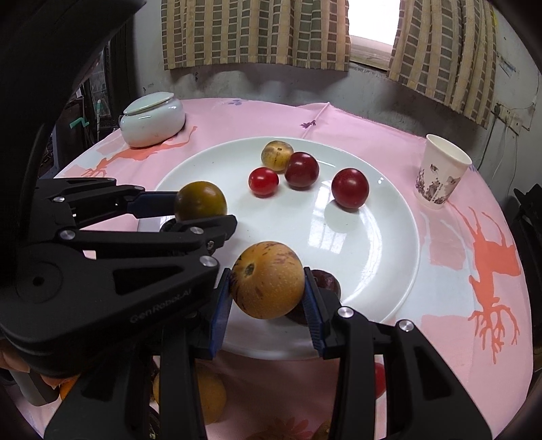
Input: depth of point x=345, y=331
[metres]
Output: approx. 0.067 metres
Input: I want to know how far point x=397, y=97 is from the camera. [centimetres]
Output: approx. 61.5 centimetres
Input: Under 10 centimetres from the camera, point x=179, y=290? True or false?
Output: true
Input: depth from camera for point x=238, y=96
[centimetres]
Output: approx. 88.8 centimetres
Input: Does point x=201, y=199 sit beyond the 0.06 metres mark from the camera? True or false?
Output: true
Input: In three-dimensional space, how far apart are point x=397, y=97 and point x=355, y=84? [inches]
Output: approx. 7.2 inches
